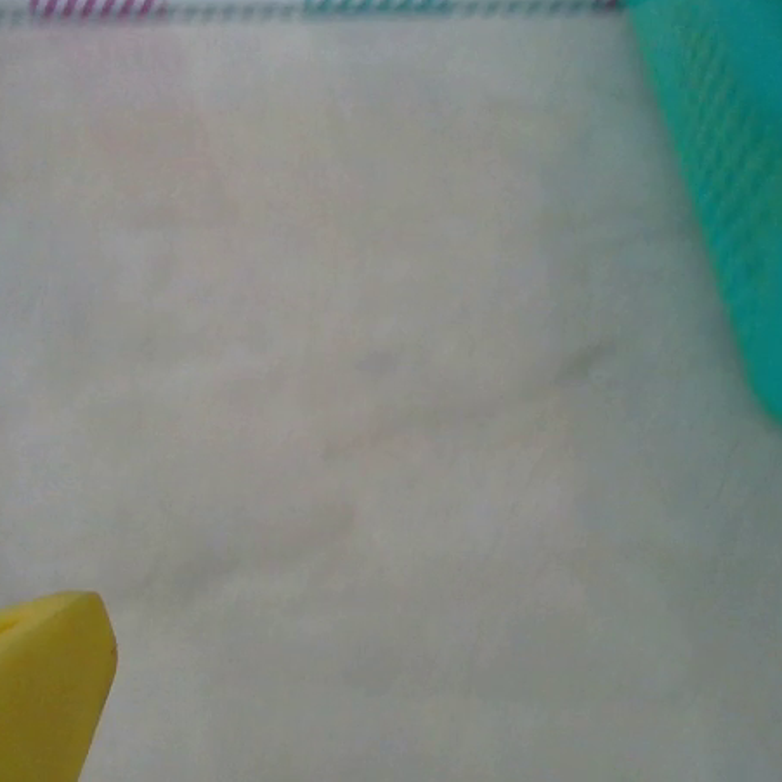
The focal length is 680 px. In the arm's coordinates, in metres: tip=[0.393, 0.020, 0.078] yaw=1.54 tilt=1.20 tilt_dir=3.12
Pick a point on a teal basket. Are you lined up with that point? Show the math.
Teal basket: pixel (755, 52)
Where the gripper would land if lowered straight down: (459, 749)
Error right in the picture ≈ 0.054 m
Error up in the picture ≈ 0.084 m
Picture right, in the arm's axes = (cos(yaw), sin(yaw)) = (cos(1.54), sin(1.54)) = (0.031, 1.000)
Picture up, in the arm's axes = (-sin(yaw), cos(yaw)) = (-1.000, 0.031)
Move = error right × picture right + error up × picture up = 0.054 × (0.031, 1.000) + 0.084 × (-1.000, 0.031) = (-0.082, 0.057) m
Target = tip + move = (0.393, 0.020) + (-0.082, 0.057) = (0.311, 0.077) m
Length of the move = √((-0.082)² + 0.057²) = 0.100 m
Lined up (within 0.02 m)? 0.100 ≥ 0.02, so no
